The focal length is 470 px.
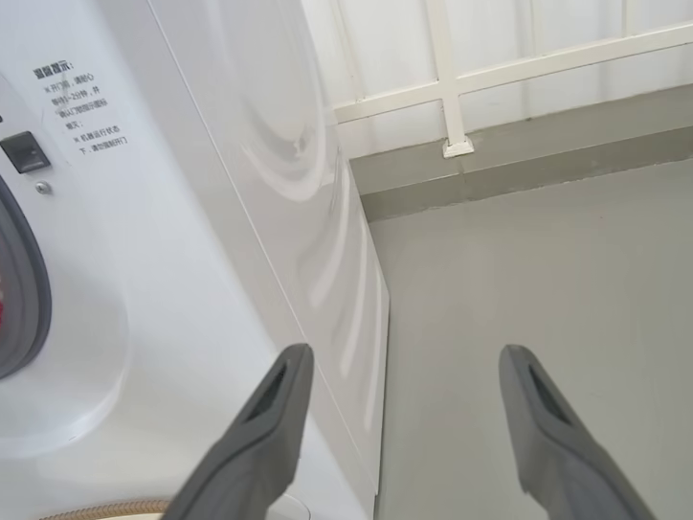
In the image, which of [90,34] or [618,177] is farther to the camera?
[618,177]

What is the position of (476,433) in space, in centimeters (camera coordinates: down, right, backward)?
(22.4, 16.6, -57.5)

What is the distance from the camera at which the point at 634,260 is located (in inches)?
30.28

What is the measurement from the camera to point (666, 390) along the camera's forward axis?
0.541 meters

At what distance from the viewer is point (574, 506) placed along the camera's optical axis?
0.064 metres

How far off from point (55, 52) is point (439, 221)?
90.4 centimetres

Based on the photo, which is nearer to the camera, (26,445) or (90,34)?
(90,34)

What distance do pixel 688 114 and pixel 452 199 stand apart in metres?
0.556

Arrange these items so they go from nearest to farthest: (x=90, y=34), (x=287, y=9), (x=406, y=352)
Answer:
(x=90, y=34) → (x=287, y=9) → (x=406, y=352)

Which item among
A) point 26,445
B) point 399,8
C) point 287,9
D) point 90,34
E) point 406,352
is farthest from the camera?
point 399,8

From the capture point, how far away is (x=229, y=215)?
12.92 inches

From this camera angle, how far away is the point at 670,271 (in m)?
0.718

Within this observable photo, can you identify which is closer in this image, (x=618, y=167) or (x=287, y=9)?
(x=287, y=9)

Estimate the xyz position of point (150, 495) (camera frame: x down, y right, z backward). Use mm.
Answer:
(243, -203, -475)

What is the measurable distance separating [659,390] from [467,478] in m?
0.271

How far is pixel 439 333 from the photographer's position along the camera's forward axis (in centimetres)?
76.0

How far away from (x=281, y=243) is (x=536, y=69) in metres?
0.970

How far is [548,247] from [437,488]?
533 mm

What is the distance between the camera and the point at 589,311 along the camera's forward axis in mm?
698

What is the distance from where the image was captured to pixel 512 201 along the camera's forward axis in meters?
1.067

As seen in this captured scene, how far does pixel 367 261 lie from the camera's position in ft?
2.367

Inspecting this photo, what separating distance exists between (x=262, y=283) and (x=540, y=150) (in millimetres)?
925

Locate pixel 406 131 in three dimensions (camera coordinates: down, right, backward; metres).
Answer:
(-0.333, 0.157, -1.280)
